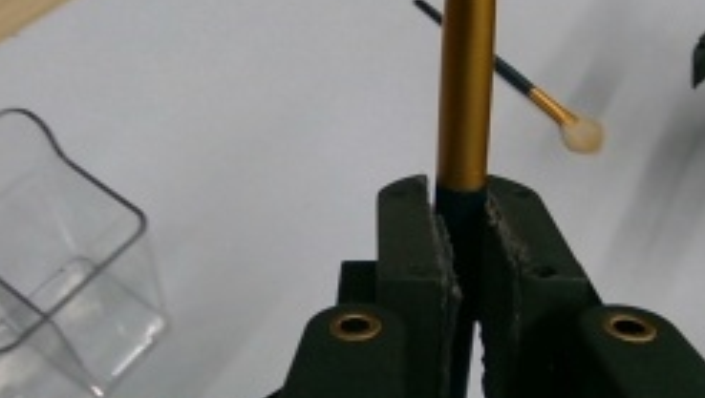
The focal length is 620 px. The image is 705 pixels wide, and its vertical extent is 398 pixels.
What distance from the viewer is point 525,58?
0.42m

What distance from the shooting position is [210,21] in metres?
0.40

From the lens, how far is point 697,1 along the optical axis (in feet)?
1.58

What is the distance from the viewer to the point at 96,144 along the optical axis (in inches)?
13.22

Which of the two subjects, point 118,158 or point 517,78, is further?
point 517,78

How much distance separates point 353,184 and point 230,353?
111 mm

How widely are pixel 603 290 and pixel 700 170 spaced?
125 millimetres

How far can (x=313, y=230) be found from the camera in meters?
0.32

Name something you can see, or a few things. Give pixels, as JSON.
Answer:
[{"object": "gold brush", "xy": [471, 47]}]

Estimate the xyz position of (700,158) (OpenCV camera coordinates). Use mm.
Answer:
(226, -26, 386)

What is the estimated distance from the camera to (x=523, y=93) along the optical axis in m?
0.40

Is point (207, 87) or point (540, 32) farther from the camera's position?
point (540, 32)

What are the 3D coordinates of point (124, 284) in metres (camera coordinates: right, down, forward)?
(-0.079, 0.030, 0.222)

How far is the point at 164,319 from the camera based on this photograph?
11.00 inches

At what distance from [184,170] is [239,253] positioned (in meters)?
0.06

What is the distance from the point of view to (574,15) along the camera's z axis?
0.45 m

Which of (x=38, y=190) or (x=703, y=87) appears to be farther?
(x=703, y=87)

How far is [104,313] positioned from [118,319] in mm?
14
